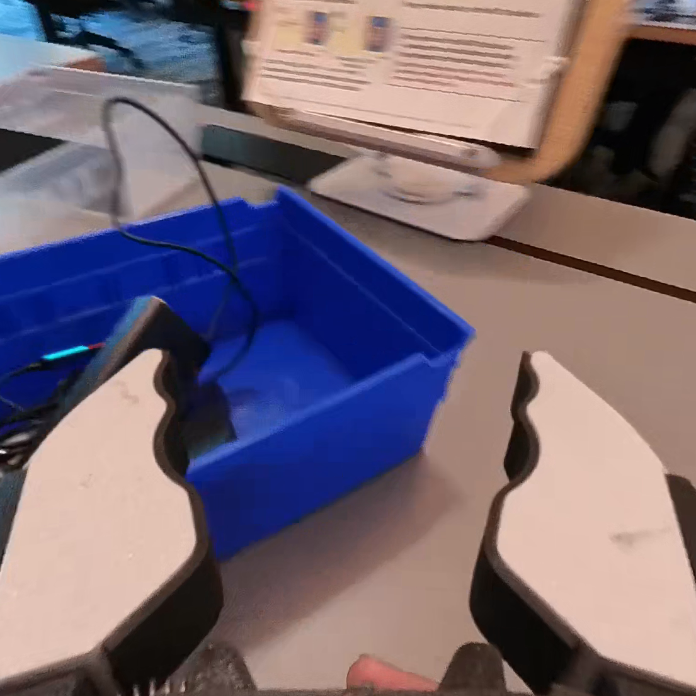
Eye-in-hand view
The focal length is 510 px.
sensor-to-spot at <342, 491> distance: 297 mm
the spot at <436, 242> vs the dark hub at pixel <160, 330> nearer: the dark hub at pixel <160, 330>
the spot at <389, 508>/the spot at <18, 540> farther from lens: the spot at <389, 508>
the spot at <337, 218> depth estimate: 576 mm
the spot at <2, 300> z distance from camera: 317 mm
